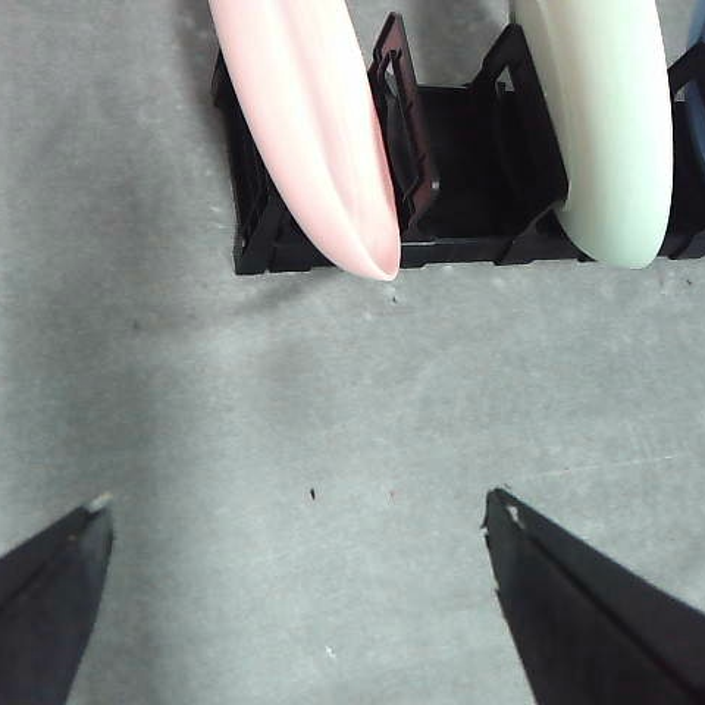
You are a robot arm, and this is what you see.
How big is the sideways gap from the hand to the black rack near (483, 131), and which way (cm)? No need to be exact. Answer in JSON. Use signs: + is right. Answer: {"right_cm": 11}
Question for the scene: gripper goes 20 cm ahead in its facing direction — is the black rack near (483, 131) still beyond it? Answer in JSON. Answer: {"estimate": true}
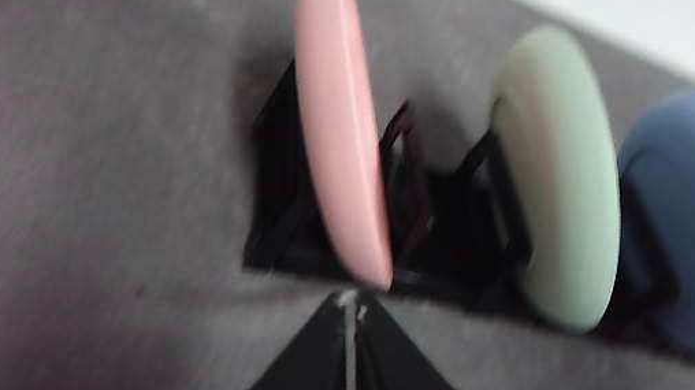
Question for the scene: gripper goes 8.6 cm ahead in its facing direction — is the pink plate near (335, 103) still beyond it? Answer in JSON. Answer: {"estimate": true}
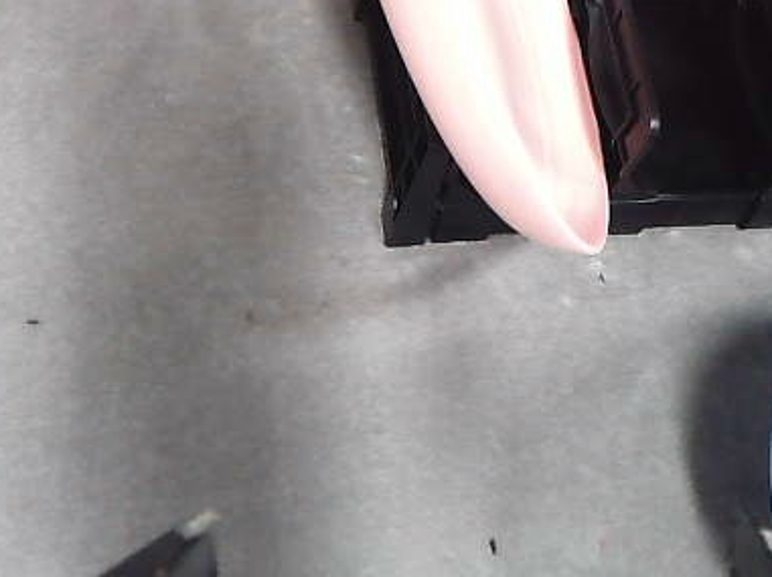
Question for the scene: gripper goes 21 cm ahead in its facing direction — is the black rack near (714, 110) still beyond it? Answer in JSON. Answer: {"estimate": true}
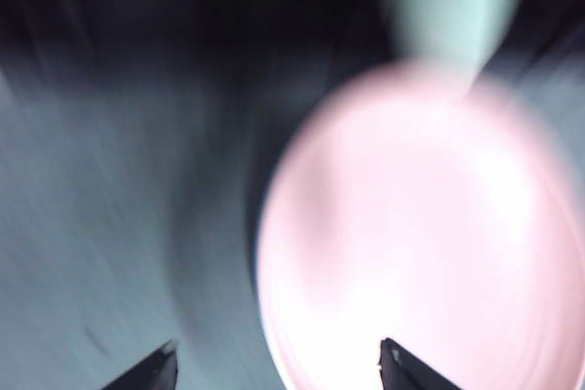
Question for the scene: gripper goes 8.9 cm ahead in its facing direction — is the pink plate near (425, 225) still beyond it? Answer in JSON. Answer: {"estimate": true}
